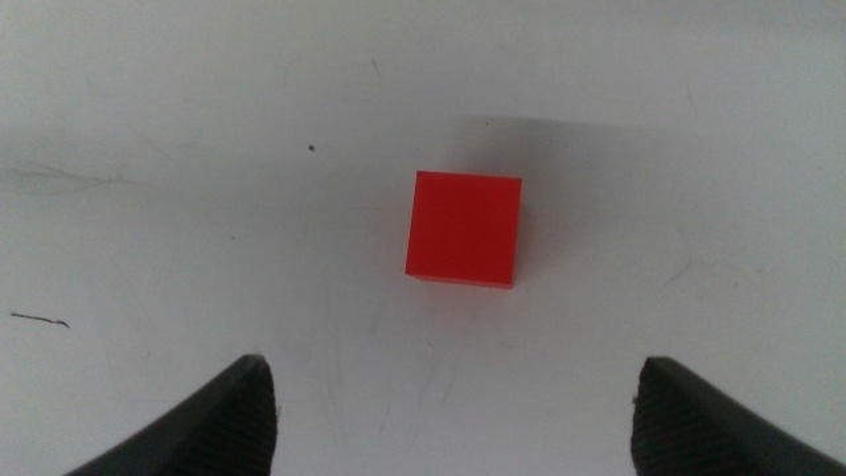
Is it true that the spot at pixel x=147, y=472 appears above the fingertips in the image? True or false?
False.

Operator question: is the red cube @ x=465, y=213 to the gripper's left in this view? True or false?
False.

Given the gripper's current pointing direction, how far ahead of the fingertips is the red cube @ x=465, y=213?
166mm more.

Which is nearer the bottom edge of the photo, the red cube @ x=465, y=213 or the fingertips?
The fingertips are nearer the bottom of the photo than the red cube @ x=465, y=213.

